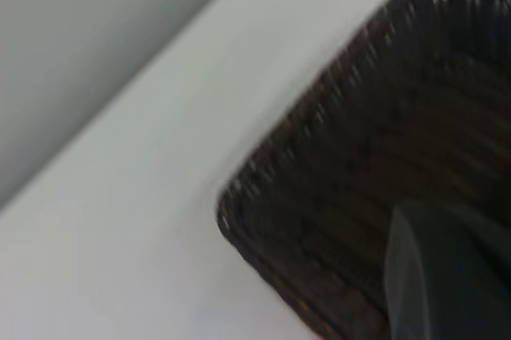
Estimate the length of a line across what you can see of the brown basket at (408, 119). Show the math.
Physical size ≈ 16.3 cm
Opposite edges: (328, 67), (466, 203)
Size in the image = sqrt((466 - 328)^2 + (203 - 67)^2) = 194 px
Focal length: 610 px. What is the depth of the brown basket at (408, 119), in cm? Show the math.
Distance = focal length * physical size / size in the image = 610 * 16.3 / 194 = 51.3 cm
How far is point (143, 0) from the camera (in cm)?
74.0
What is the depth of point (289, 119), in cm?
52.5
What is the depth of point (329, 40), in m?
0.670
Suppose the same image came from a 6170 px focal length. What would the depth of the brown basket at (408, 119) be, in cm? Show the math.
Distance = focal length * physical size / size in the image = 6170 * 16.3 / 194 = 518.4 cm
